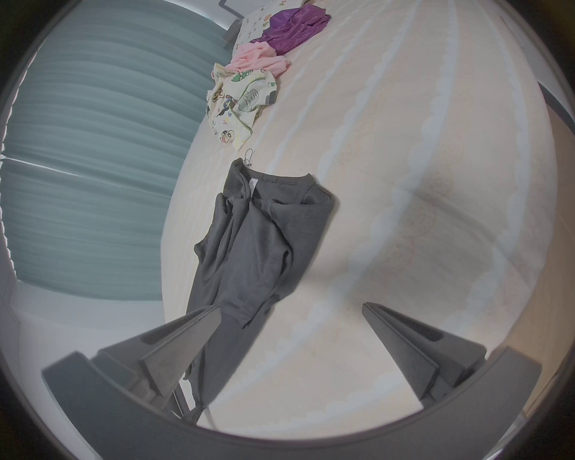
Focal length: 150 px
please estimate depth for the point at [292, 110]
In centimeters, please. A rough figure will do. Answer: 19 cm
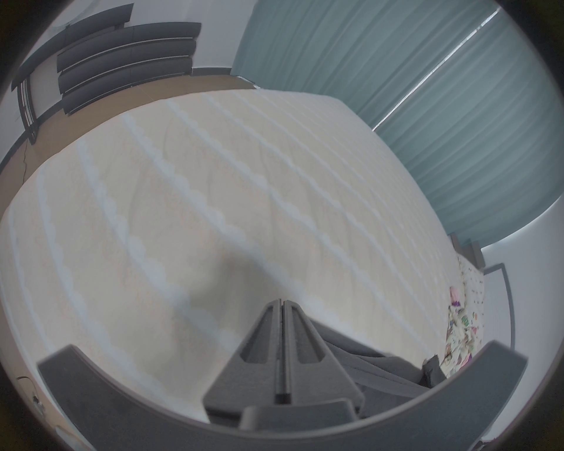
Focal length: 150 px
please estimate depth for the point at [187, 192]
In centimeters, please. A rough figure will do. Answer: 15 cm
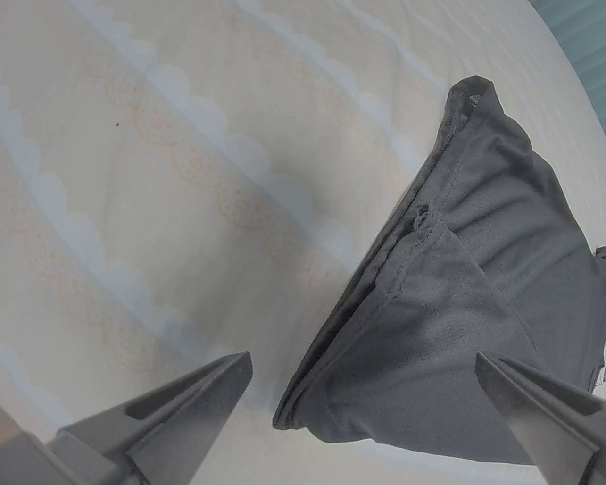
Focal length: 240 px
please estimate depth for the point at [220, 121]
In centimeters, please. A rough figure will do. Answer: 11 cm
